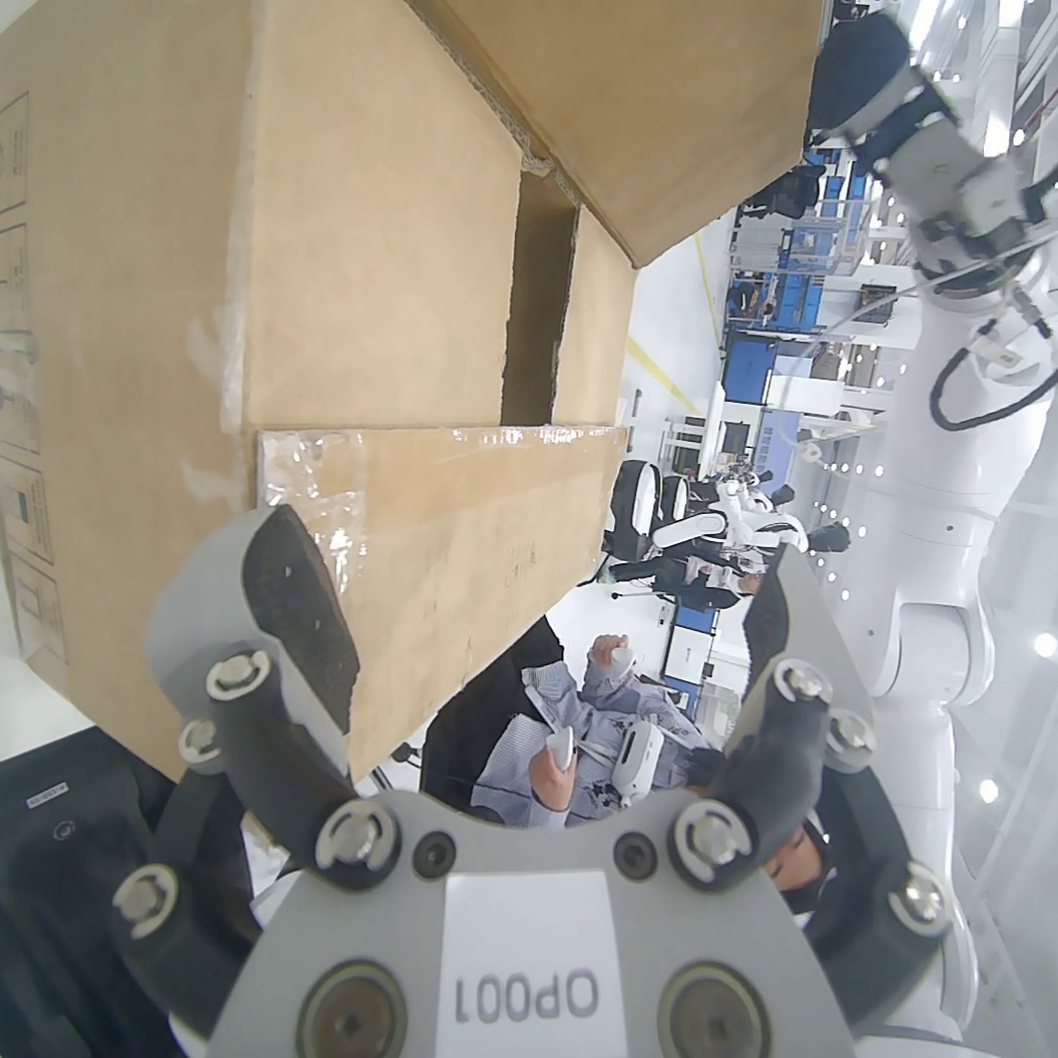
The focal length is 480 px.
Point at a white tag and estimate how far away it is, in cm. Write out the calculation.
Pixel: (527, 946)
Edges: (441, 964), (618, 964)
Size in the image = 618 - 441 = 177 px
True size ~ 2.0 cm
Depth = focal length * true size / size in the image = 480 * 2.0 / 177 = 5.4 cm
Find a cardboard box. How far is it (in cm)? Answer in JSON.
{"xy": [242, 218], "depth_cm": 9.9}
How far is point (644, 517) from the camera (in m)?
3.500
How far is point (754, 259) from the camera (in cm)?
694.8
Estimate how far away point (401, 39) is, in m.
0.122
